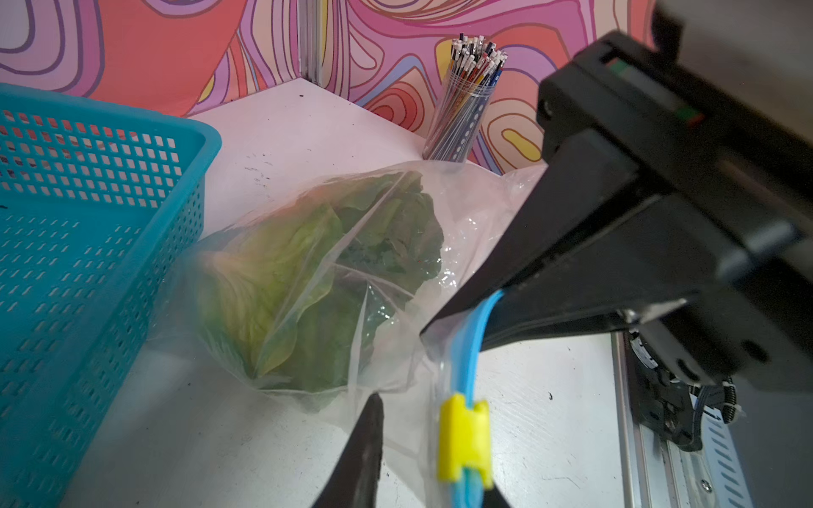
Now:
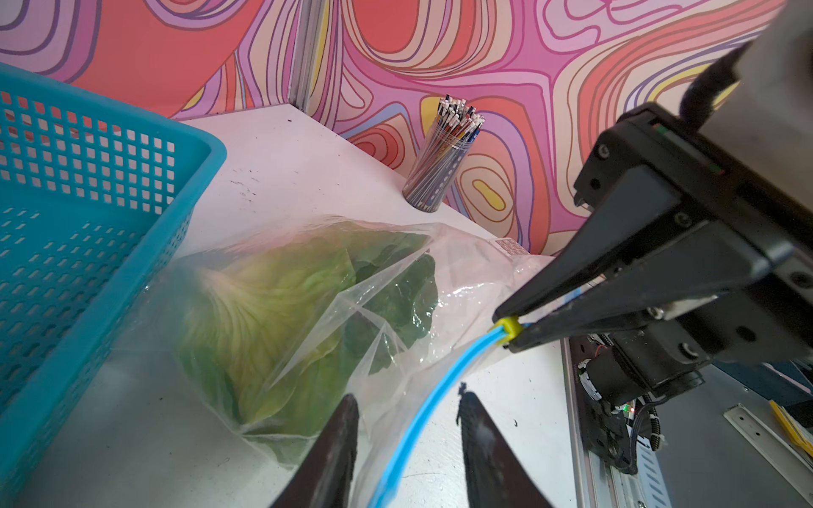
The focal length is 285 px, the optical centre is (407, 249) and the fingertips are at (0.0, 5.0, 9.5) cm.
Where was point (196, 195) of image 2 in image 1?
[191, 185]
